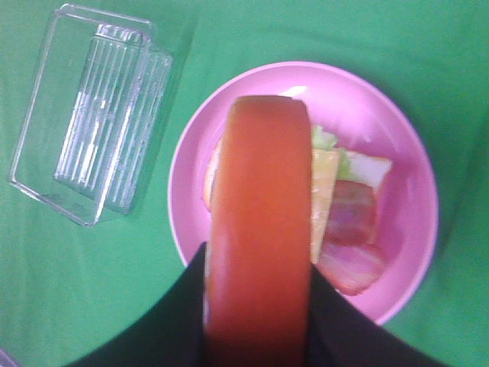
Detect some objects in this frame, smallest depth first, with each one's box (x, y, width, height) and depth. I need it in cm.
1. sandwich: [202, 125, 190, 171], 26.9 cm
2. yellow cheese slice: [311, 148, 28, 116], 27.9 cm
3. green lettuce: [312, 125, 43, 55], 28.3 cm
4. pink plate: [168, 62, 270, 262], 28.7 cm
5. clear plastic container: [8, 4, 165, 222], 41.6 cm

